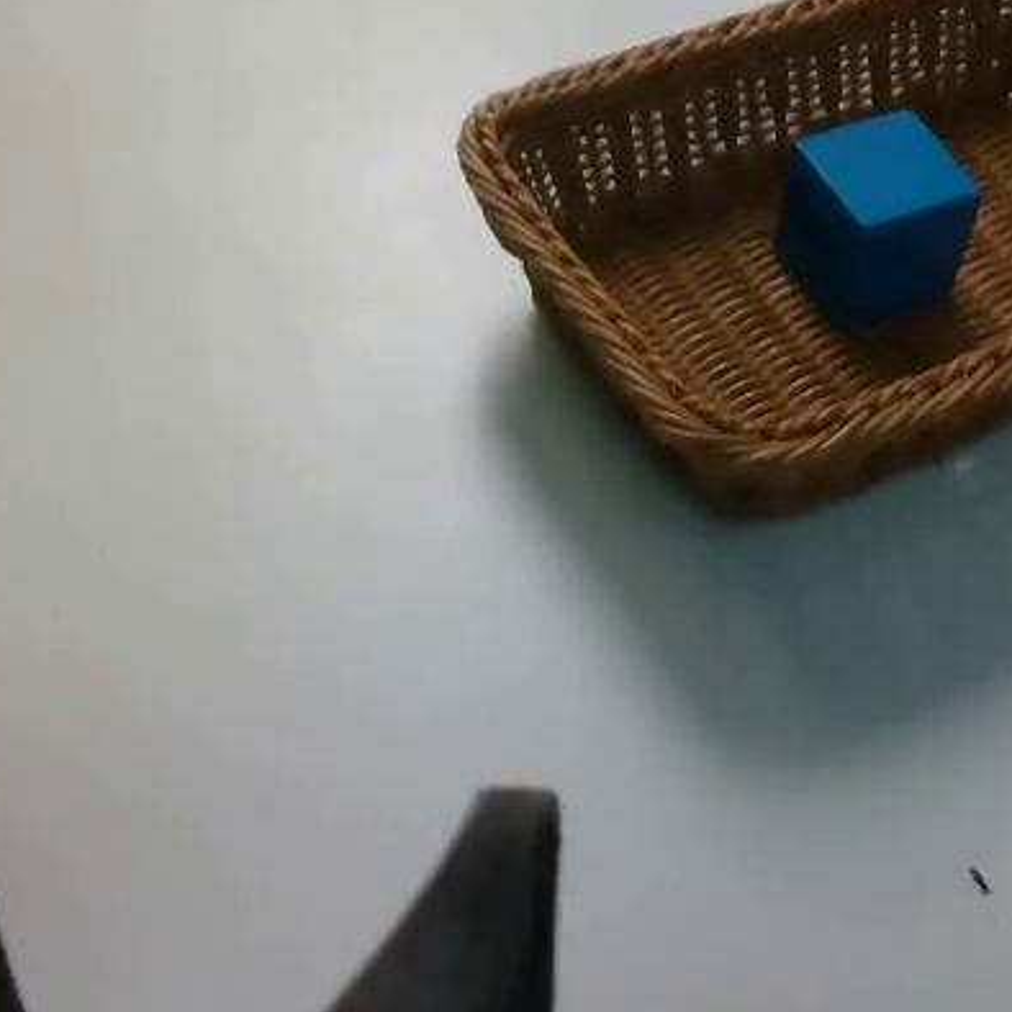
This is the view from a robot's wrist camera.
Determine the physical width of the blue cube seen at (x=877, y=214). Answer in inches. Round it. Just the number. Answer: 3
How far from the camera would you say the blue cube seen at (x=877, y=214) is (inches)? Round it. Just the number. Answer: 21
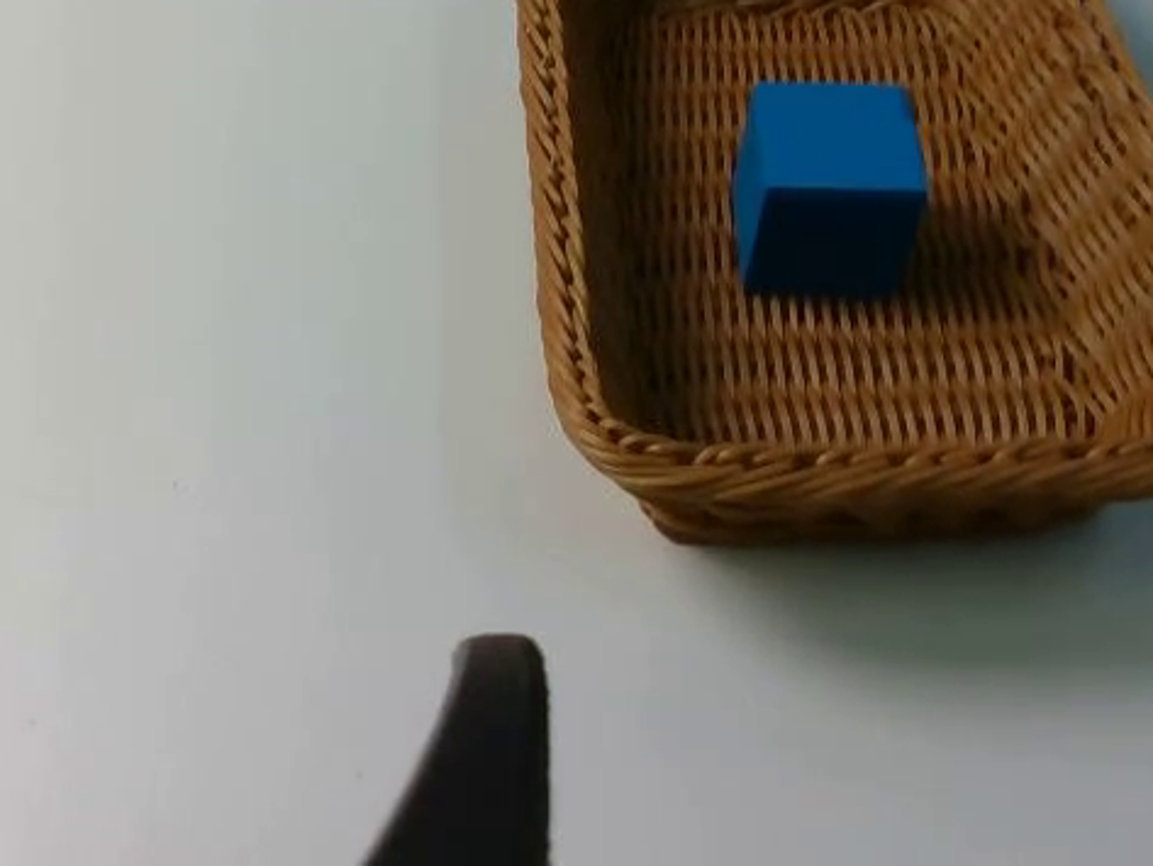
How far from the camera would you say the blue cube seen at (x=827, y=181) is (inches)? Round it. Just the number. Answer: 18
